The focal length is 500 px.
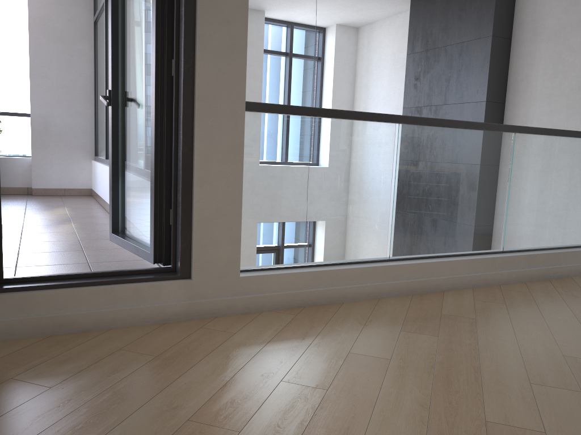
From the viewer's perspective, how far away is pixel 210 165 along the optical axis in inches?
96.7

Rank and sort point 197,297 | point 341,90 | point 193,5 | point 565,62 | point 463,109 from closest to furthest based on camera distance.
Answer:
point 193,5 → point 197,297 → point 565,62 → point 463,109 → point 341,90

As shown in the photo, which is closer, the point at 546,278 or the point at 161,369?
the point at 161,369

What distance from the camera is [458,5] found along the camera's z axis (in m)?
6.17

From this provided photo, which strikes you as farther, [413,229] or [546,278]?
[546,278]

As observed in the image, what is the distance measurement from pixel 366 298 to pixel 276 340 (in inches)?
34.0

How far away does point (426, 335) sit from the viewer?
245cm

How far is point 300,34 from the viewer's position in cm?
870

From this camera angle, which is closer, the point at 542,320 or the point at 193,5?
the point at 193,5

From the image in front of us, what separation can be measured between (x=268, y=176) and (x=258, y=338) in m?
0.87

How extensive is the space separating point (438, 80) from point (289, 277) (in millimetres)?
4719

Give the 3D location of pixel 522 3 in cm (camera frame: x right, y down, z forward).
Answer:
(265, -245, 573)

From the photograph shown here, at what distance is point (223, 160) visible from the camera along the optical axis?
2.48m

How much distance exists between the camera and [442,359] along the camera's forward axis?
2.16 meters

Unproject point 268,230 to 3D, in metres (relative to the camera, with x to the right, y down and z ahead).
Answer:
(-0.12, 0.07, 2.75)

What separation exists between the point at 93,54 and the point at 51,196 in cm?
202

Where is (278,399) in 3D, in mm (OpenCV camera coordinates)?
(-42, 633, 1751)

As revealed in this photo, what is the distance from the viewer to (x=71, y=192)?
22.9 ft

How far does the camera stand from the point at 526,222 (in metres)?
3.67

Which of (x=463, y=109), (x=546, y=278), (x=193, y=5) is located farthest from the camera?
(x=463, y=109)

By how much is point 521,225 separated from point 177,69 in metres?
2.64

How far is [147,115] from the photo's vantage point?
106 inches

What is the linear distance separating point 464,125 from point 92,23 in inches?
220
